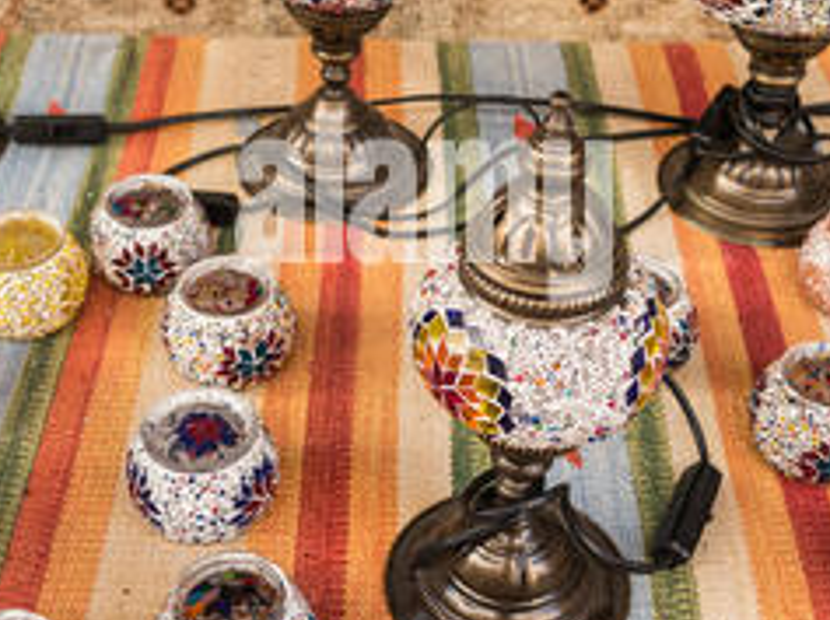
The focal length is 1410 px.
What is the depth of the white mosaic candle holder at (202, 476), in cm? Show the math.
Edge pixels: (201, 388), (201, 545)
Real size ~ 10.0 cm
Size in pixels = 545 - 388 = 157 px
Distance = focal length * real size / size in pixels = 1410 * 10.0 / 157 = 89.8 cm
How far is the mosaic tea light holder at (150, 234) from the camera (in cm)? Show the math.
Edge pixels: (88, 235), (213, 235)
Real size ~ 9.7 cm
Size in pixels = 213 - 88 = 125 px
Distance = focal length * real size / size in pixels = 1410 * 9.7 / 125 = 109.4 cm
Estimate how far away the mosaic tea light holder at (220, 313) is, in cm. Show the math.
Edge pixels: (161, 320), (297, 320)
Real size ~ 9.8 cm
Size in pixels = 297 - 161 = 136 px
Distance = focal length * real size / size in pixels = 1410 * 9.8 / 136 = 101.6 cm
